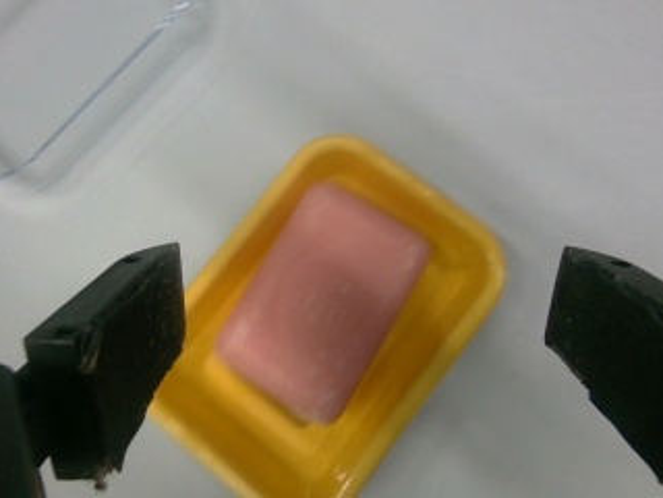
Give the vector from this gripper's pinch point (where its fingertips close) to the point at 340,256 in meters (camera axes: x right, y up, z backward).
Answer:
(-0.003, 0.004, -0.049)

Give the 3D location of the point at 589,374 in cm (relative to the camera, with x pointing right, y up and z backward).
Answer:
(4.8, -2.3, -8.4)

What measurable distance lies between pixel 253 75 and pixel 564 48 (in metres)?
0.150

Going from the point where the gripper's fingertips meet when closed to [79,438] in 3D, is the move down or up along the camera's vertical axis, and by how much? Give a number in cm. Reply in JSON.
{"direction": "down", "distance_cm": 2.1}

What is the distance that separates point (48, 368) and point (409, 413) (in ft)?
0.409

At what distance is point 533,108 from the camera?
0.696 ft

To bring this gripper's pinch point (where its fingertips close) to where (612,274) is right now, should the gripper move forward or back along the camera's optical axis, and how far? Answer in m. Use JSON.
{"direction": "back", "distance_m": 0.032}

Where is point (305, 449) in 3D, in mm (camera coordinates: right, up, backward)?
(-10, -80, -180)

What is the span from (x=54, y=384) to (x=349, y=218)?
4.55 inches

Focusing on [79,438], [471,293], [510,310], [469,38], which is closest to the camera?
[79,438]

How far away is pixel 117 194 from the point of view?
0.690 ft

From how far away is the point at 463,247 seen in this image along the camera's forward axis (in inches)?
6.90

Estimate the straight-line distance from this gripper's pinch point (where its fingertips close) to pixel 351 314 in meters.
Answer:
0.049

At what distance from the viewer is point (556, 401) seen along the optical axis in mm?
191

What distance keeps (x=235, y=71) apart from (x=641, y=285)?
0.197m

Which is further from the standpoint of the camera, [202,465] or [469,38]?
[469,38]

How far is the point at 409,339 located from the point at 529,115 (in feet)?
0.392

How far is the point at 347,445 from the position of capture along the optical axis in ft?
0.564

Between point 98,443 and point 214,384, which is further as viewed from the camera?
point 214,384

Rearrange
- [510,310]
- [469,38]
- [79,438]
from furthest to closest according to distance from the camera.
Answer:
[469,38], [510,310], [79,438]

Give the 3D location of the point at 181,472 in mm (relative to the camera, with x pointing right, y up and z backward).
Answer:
(-64, -95, -190)

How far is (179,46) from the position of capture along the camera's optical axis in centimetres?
22.1

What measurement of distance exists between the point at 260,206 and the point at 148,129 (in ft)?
0.282

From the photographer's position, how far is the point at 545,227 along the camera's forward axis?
20.3 cm

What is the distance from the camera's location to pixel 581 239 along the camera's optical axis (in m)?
0.202

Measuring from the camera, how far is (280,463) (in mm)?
174
